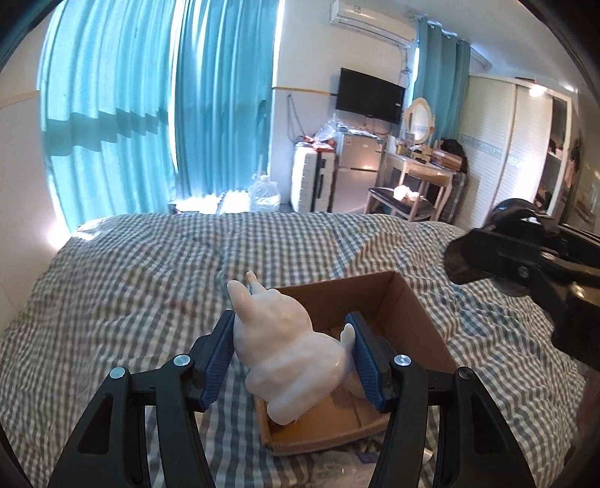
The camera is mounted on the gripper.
Is the bed at (150, 282) set back farther from the camera than the open cardboard box at (413, 300)?
yes
Q: distance between pixel (106, 356) and pixel (207, 253) (centimetres)?
31.0 centimetres
How long would a straight line from the bed at (150, 282) to the open cardboard box at (413, 300) be (centimetres)?
41.3 centimetres
What's the depth of pixel (221, 78) in this frame (centimetres)?
157.1 centimetres
How big is the depth gap between pixel (135, 188) and pixel (154, 316) (centimetres)?
87.4 centimetres
Does pixel (207, 253) appear closer to the camera than pixel (331, 175) in this picture?
yes
